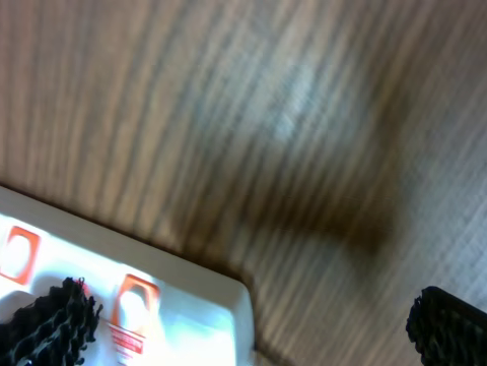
Operator: How much distance separates the camera from the white power strip? In cm, please. Digits only.
Robot: 13.1
Operator: The white power strip sideways from the fingers: how far? In cm, please.
Robot: left: 9.8
